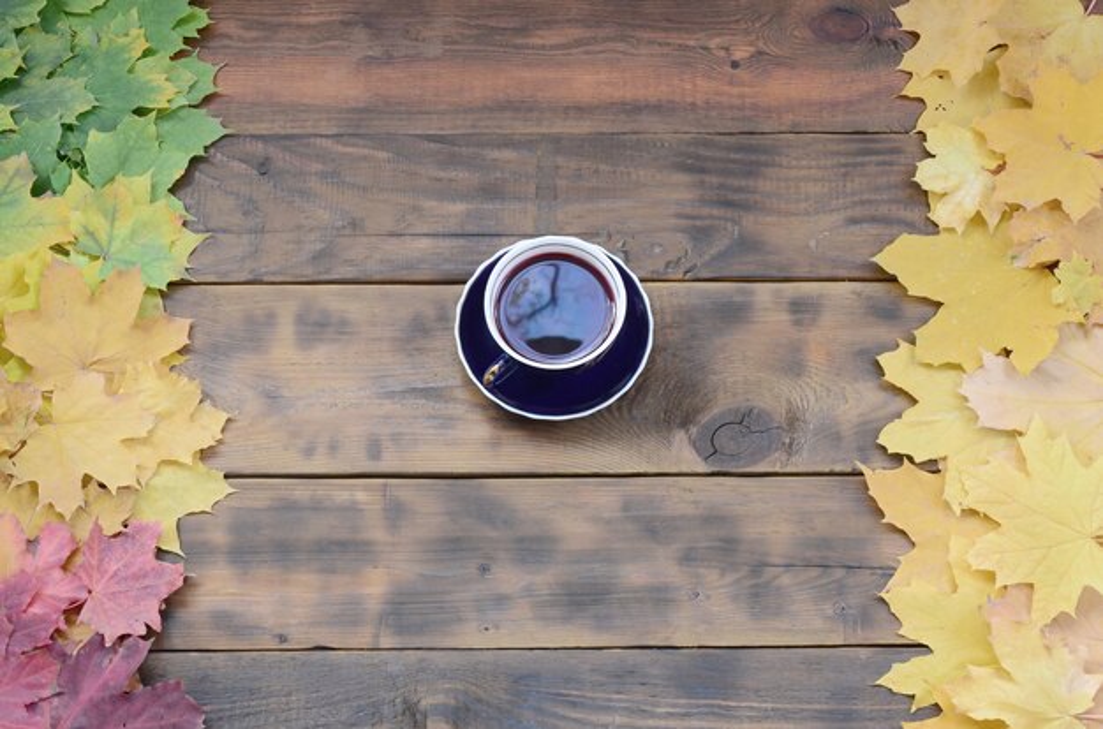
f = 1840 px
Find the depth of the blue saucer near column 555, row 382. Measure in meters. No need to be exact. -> 1.34 m.
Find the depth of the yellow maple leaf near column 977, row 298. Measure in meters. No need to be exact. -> 1.39 m.
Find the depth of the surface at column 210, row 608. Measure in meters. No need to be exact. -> 1.38 m.
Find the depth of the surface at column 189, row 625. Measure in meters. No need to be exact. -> 1.38 m.
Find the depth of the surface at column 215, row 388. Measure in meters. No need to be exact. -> 1.41 m.
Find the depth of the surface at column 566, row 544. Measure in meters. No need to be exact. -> 1.39 m.
